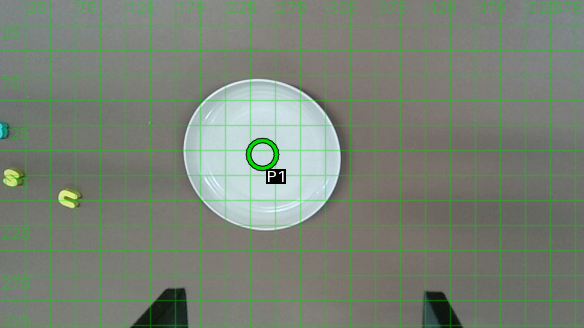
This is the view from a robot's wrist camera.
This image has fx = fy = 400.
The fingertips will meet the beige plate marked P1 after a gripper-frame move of 0.081 m left, 0.017 m up and 0.369 m forward.
